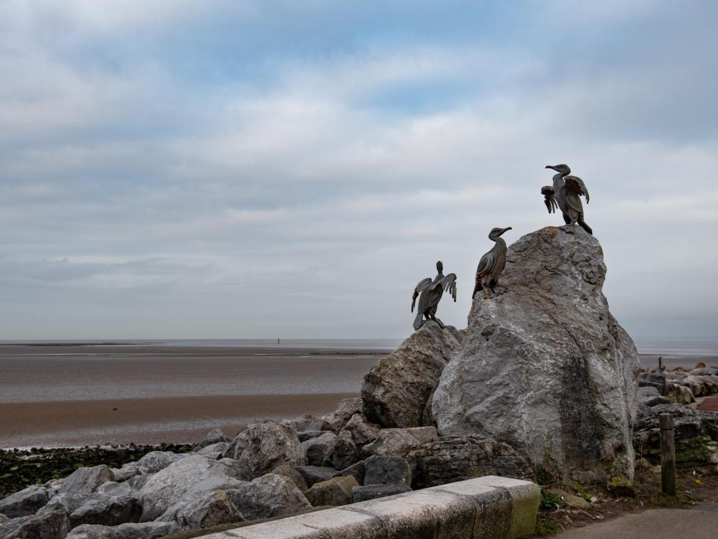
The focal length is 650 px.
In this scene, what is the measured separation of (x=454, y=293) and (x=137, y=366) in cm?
3705

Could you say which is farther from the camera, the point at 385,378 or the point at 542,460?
the point at 385,378

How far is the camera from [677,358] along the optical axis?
6463cm

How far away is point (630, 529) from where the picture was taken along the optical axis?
6.91 meters

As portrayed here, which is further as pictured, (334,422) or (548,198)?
(334,422)

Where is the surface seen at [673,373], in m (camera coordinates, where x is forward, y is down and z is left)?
(31.03, 4.93, -14.94)

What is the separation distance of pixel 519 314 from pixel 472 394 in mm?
1293

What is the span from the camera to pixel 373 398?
11.3 meters

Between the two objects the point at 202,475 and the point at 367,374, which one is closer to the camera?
the point at 202,475

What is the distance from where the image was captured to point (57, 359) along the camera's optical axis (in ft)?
179

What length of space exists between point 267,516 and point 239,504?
44cm

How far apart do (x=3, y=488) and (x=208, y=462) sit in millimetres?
4445

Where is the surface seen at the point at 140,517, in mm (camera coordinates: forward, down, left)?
(7854, 3005, 2639)

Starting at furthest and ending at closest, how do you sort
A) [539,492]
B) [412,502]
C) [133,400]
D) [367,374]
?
[133,400] → [367,374] → [539,492] → [412,502]

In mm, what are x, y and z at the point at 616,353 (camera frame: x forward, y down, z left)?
(9107, 1172, -3589)

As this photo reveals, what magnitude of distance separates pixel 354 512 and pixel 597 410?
14.5 ft

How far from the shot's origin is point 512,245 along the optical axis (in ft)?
33.2

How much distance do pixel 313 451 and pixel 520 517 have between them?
4.33m

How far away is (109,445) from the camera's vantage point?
49.6 ft

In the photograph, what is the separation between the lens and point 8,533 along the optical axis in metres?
6.49

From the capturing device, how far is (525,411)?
8.30 metres

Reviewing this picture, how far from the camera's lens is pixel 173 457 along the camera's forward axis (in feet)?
36.0

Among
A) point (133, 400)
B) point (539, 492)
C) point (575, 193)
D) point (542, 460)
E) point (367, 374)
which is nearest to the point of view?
point (539, 492)
